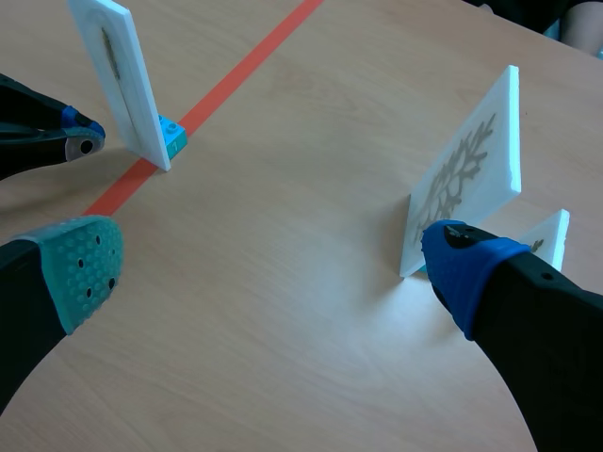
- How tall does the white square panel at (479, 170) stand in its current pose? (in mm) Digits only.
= 164
